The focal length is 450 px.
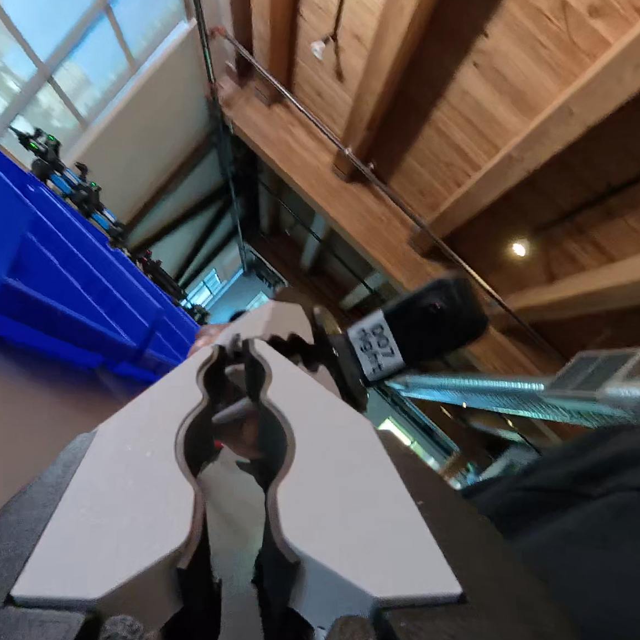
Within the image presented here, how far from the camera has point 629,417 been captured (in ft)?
11.048

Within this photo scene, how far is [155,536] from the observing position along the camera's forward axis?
6.4 centimetres

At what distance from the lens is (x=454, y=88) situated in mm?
3879

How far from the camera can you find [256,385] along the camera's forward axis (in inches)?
4.88

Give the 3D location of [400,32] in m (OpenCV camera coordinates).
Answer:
(0.429, -1.769, 3.369)

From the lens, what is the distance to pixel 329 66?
4.704 m

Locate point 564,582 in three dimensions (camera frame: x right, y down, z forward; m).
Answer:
(0.148, 0.168, 0.289)

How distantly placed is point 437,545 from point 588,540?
30.6 cm

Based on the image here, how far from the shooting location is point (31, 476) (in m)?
0.213

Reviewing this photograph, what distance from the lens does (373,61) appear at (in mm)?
3762

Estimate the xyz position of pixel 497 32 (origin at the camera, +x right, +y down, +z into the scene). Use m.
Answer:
(0.988, -1.670, 3.320)

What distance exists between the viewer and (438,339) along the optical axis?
0.942ft

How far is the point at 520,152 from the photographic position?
3.437 m
